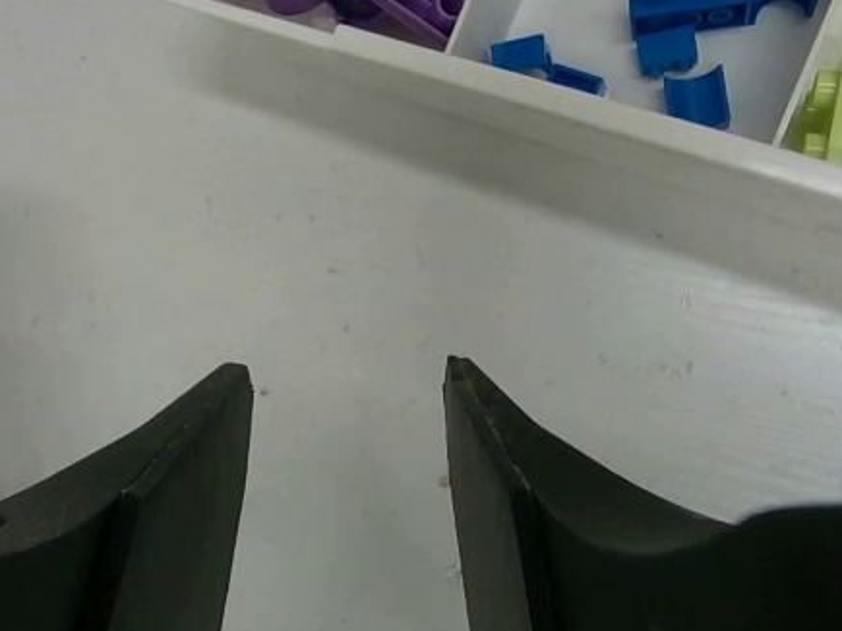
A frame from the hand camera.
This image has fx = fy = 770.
If the arms must not cross, with one working from the image's left and the other from its right, which object goes to the left arm, the tiny dark blue lego at 693,99 or the tiny blue brick at 527,55? The tiny blue brick
Turned upside down, would this picture show the tiny dark blue lego at 693,99 on the gripper's right? No
